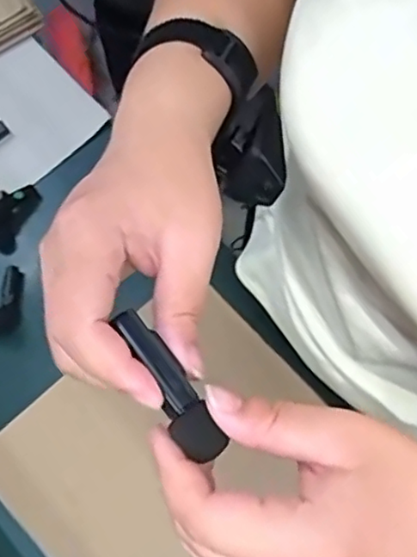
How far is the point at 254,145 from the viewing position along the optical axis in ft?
1.12

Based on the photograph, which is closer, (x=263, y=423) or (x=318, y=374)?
(x=263, y=423)

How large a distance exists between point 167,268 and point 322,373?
262 millimetres

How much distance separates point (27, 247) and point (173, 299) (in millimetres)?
503

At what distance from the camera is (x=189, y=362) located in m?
0.25

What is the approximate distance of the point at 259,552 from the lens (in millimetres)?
211

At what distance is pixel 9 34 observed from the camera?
2.535 ft

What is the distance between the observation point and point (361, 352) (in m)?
0.39

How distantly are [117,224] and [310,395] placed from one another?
424 millimetres

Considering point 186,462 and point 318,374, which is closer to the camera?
point 186,462

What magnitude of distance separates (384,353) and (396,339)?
20mm

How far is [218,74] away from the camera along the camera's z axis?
1.062ft

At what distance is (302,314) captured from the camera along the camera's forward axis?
470 mm

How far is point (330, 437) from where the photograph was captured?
23.6 cm

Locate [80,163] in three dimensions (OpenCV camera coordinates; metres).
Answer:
(-0.147, -0.132, 0.743)

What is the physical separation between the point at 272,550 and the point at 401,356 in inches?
7.34

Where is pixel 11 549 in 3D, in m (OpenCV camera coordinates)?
(-0.198, 0.273, 0.643)

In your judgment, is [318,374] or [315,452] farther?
[318,374]

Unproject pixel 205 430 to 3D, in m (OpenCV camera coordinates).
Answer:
(-0.001, 0.058, 0.239)

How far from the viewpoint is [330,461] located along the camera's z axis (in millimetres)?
231

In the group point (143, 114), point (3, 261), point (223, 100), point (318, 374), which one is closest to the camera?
point (143, 114)

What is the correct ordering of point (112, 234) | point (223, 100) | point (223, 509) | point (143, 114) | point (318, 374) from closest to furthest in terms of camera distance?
point (223, 509) → point (112, 234) → point (143, 114) → point (223, 100) → point (318, 374)

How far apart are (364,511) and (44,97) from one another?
647mm
